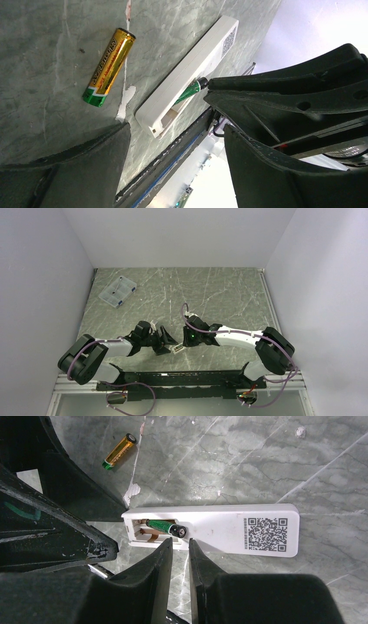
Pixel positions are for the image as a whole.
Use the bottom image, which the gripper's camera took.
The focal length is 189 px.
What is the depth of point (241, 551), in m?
0.14
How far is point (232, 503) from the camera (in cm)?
15.6
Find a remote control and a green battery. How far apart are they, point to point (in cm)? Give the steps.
Remote control: pixel (226, 530), depth ~ 14.3 cm
Green battery: pixel (162, 526), depth ~ 15.9 cm
Offset across the image ~ 5.0 cm
Depth offset = 15.9 - 14.3 = 1.6 cm
Straight-line distance = sqrt(offset across the image**2 + depth offset**2) = sqrt(5.0**2 + 1.6**2) = 5.2 cm
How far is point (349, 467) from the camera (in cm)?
11.8
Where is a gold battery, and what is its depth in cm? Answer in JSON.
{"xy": [119, 451], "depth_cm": 16.9}
